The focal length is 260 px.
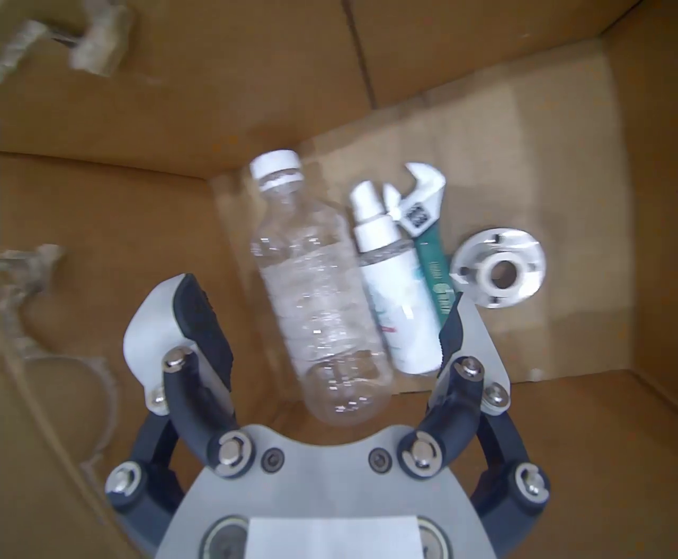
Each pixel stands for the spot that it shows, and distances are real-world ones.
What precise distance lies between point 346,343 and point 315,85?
0.484 ft

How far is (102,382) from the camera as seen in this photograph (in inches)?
4.58

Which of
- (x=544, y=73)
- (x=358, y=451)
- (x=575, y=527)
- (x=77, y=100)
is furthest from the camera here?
(x=544, y=73)

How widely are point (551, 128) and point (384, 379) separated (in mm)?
196

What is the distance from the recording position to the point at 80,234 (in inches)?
4.63

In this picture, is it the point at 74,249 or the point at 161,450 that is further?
the point at 74,249

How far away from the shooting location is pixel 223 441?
0.060m

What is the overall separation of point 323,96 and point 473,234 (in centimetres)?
13.1

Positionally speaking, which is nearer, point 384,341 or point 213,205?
point 384,341

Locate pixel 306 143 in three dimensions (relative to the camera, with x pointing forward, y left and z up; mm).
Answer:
(189, 17, 104)

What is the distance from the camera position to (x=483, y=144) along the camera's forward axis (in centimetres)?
16.1

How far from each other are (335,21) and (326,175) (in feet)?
0.349

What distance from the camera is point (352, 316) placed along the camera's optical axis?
0.170 m

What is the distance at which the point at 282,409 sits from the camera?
24.8 centimetres

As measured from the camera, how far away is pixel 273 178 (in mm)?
158

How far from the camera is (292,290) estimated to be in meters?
0.162

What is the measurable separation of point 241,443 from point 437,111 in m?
0.206

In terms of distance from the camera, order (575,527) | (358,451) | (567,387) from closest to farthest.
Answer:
1. (358,451)
2. (575,527)
3. (567,387)

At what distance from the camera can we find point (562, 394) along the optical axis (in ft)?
0.557

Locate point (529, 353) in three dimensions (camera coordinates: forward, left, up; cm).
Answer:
(18.4, -15.1, -5.5)

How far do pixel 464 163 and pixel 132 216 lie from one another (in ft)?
0.700

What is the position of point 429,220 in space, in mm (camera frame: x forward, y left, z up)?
(177, -70, 43)

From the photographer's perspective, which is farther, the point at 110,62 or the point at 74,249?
the point at 74,249
